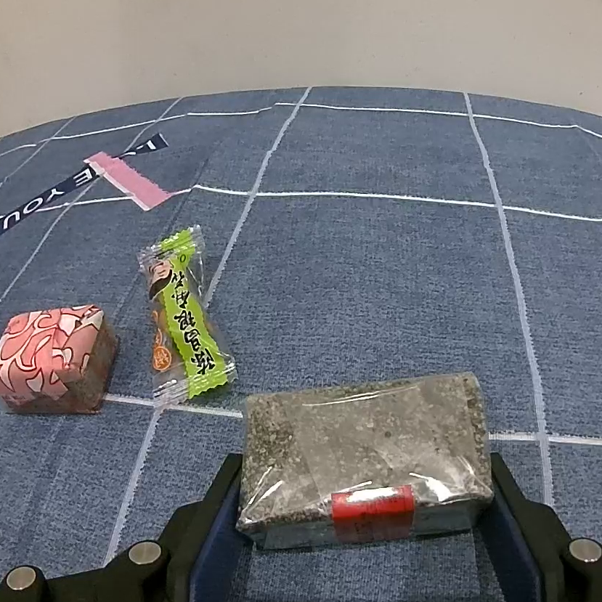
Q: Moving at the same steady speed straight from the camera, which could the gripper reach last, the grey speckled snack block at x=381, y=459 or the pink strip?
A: the pink strip
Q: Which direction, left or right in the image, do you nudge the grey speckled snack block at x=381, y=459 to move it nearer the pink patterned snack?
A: left
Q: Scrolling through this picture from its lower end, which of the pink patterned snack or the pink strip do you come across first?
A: the pink patterned snack
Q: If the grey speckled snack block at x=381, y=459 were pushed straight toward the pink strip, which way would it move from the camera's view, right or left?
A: left
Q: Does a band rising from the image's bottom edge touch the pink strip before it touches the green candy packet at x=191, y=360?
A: no
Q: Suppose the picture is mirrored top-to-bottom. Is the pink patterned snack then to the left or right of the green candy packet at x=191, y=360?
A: left
